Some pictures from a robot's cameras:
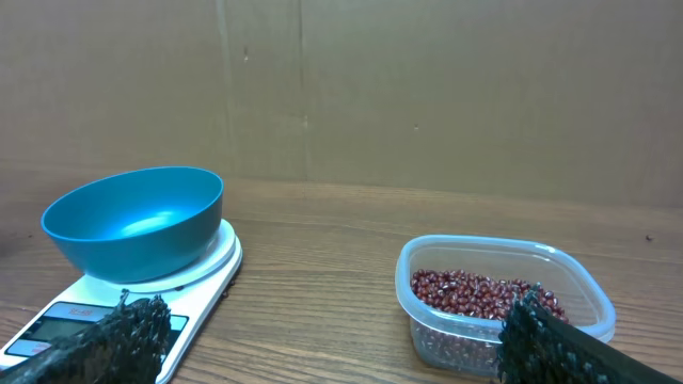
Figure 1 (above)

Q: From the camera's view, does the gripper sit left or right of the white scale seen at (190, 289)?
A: right
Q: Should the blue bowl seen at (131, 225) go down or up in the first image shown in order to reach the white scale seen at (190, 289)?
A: down
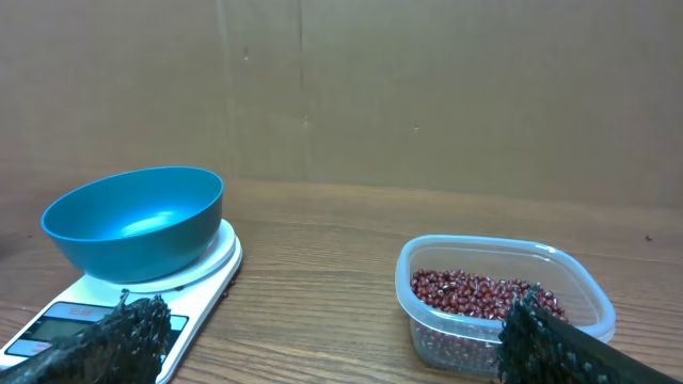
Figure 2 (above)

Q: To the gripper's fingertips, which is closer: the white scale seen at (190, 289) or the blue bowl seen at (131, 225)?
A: the white scale
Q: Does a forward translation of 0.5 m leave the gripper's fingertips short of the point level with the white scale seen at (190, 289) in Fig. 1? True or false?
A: false
